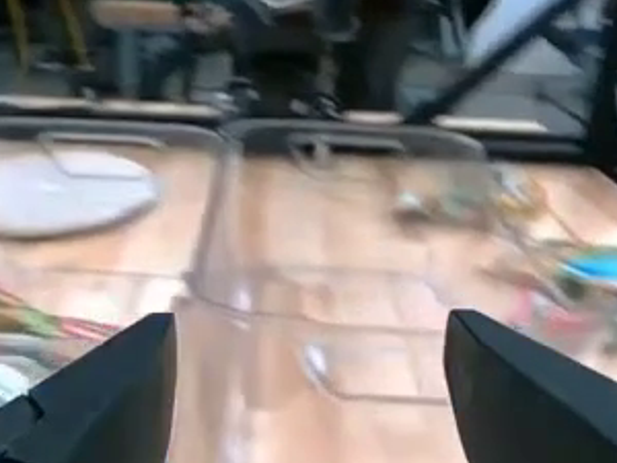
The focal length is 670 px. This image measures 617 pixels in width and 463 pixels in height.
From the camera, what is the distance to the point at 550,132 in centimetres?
83.5

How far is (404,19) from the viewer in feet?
1.892

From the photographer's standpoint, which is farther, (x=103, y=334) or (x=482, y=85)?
(x=482, y=85)

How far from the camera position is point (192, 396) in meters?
0.360

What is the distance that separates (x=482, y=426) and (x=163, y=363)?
4.6 centimetres

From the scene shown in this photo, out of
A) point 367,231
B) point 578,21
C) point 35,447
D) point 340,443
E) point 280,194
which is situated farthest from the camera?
point 578,21

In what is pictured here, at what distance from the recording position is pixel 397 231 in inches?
22.71

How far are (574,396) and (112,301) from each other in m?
0.399

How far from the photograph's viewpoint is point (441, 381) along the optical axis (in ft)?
1.275

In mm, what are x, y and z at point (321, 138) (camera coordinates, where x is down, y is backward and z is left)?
(-102, -739, -13)

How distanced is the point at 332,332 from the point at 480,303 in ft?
0.379

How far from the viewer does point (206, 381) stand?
372 millimetres

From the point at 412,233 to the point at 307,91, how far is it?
22.6 cm

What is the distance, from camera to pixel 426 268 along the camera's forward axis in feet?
1.705

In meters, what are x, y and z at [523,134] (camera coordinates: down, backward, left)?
(-0.117, -0.826, -0.258)

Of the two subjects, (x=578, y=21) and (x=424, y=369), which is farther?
(x=578, y=21)

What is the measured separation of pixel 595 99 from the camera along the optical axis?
0.757 metres

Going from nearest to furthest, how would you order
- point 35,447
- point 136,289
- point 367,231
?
1. point 35,447
2. point 136,289
3. point 367,231

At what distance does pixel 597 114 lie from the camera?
2.496ft

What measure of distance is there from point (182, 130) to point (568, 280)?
1.492 feet

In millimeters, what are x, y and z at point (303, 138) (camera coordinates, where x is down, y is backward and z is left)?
(-102, -738, 7)

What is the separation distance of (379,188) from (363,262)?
0.165 metres

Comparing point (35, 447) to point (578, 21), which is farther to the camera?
point (578, 21)
